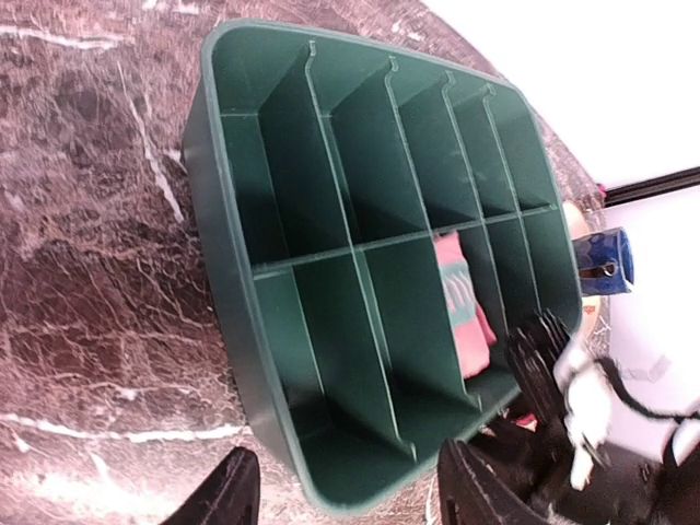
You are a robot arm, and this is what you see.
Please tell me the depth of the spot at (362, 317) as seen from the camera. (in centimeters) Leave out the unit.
18.7
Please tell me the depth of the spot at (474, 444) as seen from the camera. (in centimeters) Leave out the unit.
19.6
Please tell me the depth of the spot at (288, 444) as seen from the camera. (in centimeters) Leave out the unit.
13.3
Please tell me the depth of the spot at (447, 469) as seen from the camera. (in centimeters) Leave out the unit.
8.1
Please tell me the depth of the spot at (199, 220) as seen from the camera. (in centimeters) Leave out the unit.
19.8
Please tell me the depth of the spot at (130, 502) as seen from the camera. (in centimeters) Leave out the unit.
15.8
